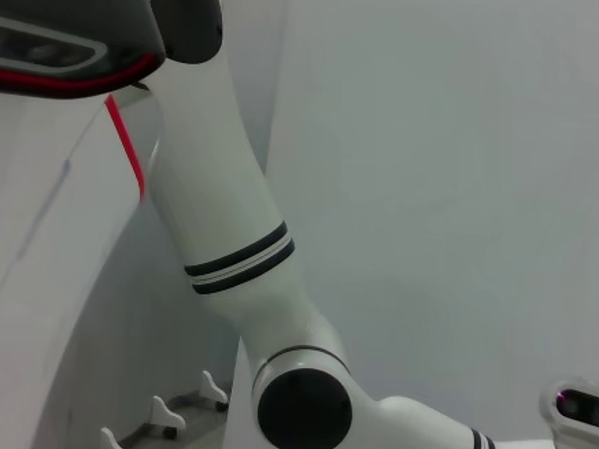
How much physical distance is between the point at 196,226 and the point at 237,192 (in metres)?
0.03

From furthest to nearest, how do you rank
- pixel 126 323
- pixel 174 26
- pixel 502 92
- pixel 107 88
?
pixel 126 323
pixel 502 92
pixel 174 26
pixel 107 88

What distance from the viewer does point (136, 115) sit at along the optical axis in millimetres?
473

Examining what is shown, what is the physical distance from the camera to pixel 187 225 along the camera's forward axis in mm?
510

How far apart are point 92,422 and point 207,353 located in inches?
32.71

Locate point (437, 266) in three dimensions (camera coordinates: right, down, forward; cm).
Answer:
(13.9, 4.2, 82.8)

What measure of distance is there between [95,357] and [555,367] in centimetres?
216.3

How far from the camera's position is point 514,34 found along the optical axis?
2.573ft

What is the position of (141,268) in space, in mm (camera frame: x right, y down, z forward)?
(-538, 153, 2880)

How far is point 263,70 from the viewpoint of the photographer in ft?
10.12

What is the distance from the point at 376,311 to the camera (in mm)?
855

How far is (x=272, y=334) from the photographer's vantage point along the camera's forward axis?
52.7 centimetres

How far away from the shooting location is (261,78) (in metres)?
3.08

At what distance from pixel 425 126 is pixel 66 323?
50.8cm

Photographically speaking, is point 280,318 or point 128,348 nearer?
point 280,318

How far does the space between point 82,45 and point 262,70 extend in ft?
9.35

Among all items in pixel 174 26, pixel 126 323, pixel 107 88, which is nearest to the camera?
pixel 107 88

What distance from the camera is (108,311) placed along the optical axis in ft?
8.99

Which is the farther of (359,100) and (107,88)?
(359,100)

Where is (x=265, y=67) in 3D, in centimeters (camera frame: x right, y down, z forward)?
(-12.4, -57.7, 308.9)

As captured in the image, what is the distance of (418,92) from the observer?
82.4cm

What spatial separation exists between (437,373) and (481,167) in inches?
8.38
